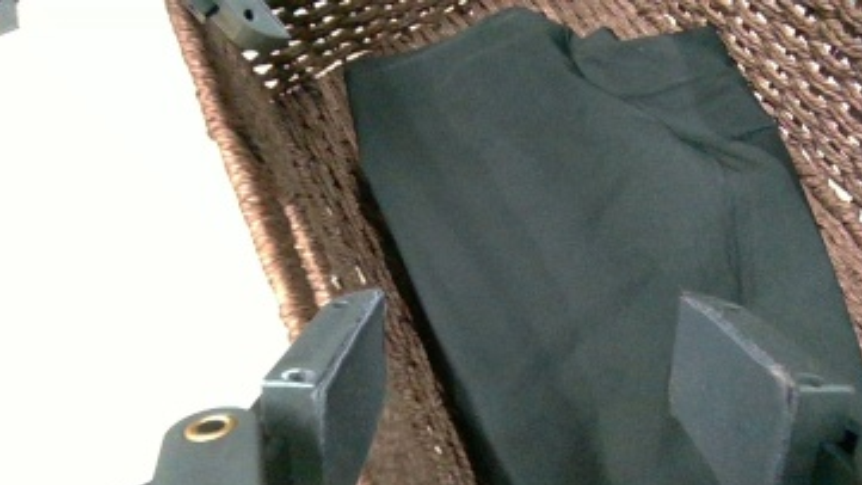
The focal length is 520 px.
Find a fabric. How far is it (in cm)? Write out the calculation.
Location: (576, 170)
Edges: (432, 328), (799, 186)
Size in the image = sqrt((799 - 432)^2 + (328 - 186)^2) = 394 px
True size ≈ 18.7 cm
Distance = focal length * true size / size in the image = 520 * 18.7 / 394 = 24.7 cm
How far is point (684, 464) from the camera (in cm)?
17.1
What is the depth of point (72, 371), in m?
0.286
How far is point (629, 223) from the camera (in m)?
0.218
